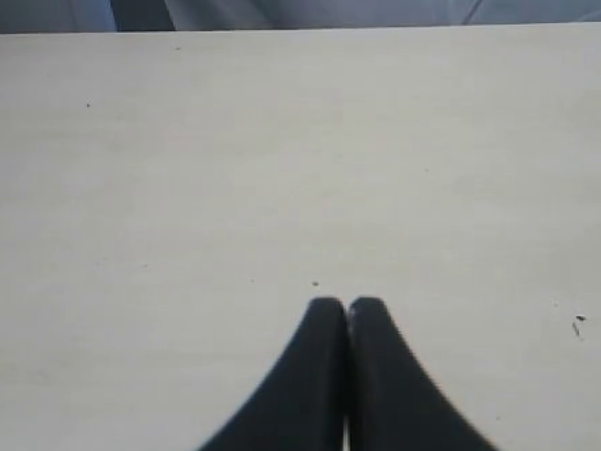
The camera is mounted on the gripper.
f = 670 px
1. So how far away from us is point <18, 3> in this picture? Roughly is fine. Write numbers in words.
nine hundred thirty-one millimetres
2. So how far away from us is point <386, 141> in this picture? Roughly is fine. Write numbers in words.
four hundred eighty-eight millimetres
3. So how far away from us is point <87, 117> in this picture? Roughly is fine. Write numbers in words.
five hundred thirty-nine millimetres
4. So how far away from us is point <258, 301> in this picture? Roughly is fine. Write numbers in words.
three hundred sixty-eight millimetres
